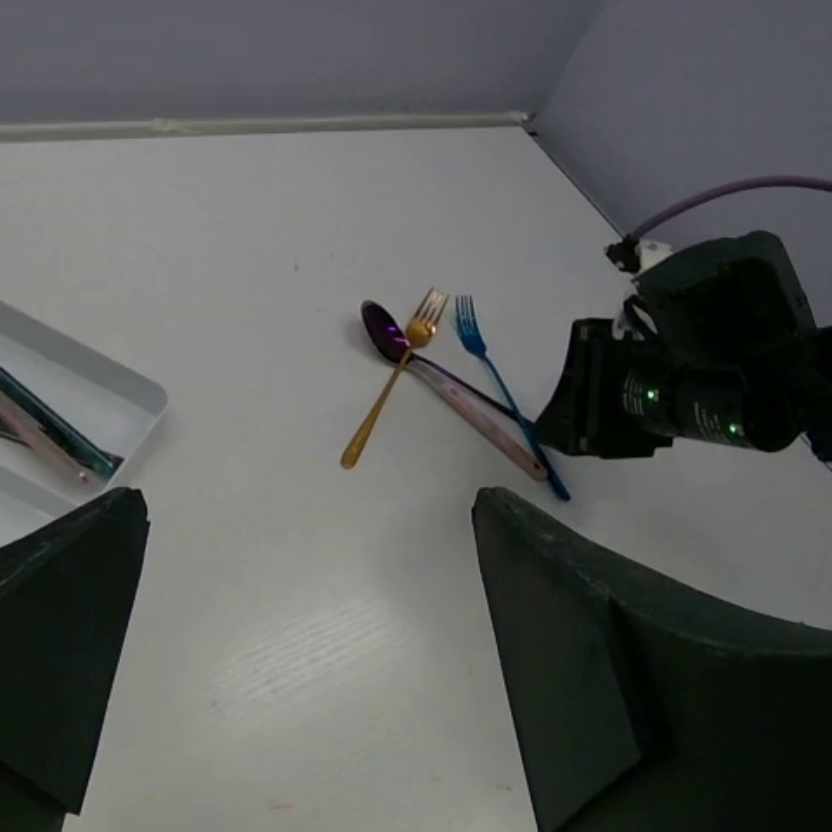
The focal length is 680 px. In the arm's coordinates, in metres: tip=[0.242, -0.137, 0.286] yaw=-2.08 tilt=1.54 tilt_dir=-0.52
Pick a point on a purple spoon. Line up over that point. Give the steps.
Purple spoon: pixel (383, 330)
Where the gripper would land: (171, 756)
Gap right in the image ≈ 0.129 m
Gap up in the image ≈ 0.332 m
Image right, in the arm's axes = (cos(yaw), sin(yaw)) = (cos(-2.08), sin(-2.08)) = (-0.487, -0.873)
Image up, in the arm's axes = (-sin(yaw), cos(yaw)) = (0.873, -0.487)
Move = gap right * image right + gap up * image up = 0.129 * (-0.487, -0.873) + 0.332 * (0.873, -0.487) = (0.227, -0.274) m
Target = tip + move = (0.242, -0.137) + (0.227, -0.274) = (0.469, -0.411) m
Length of the move = sqrt(0.227^2 + (-0.274)^2) = 0.356 m
Lined up before the move (within 0.02 m)? 0.356 >= 0.02, so no
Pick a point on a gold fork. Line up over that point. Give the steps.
Gold fork: pixel (363, 435)
Where the gripper would land: (171, 756)
Gap right in the image ≈ 0.115 m
Gap up in the image ≈ 0.235 m
Image right, in the arm's axes = (cos(yaw), sin(yaw)) = (cos(-2.08), sin(-2.08)) = (-0.487, -0.873)
Image up, in the arm's axes = (-sin(yaw), cos(yaw)) = (0.873, -0.487)
Move = gap right * image right + gap up * image up = 0.115 * (-0.487, -0.873) + 0.235 * (0.873, -0.487) = (0.149, -0.215) m
Target = tip + move = (0.242, -0.137) + (0.149, -0.215) = (0.391, -0.352) m
Length of the move = sqrt(0.149^2 + (-0.215)^2) = 0.262 m
Lined up before the move (within 0.02 m)? 0.262 >= 0.02, so no
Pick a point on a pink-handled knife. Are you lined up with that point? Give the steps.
Pink-handled knife: pixel (477, 409)
Where the gripper would land: (171, 756)
Gap right in the image ≈ 0.218 m
Gap up in the image ≈ 0.281 m
Image right, in the arm's axes = (cos(yaw), sin(yaw)) = (cos(-2.08), sin(-2.08)) = (-0.487, -0.873)
Image up, in the arm's axes = (-sin(yaw), cos(yaw)) = (0.873, -0.487)
Move = gap right * image right + gap up * image up = 0.218 * (-0.487, -0.873) + 0.281 * (0.873, -0.487) = (0.139, -0.327) m
Target = tip + move = (0.242, -0.137) + (0.139, -0.327) = (0.381, -0.464) m
Length of the move = sqrt(0.139^2 + (-0.327)^2) = 0.355 m
Lined up (within 0.02 m)? 0.355 >= 0.02, so no
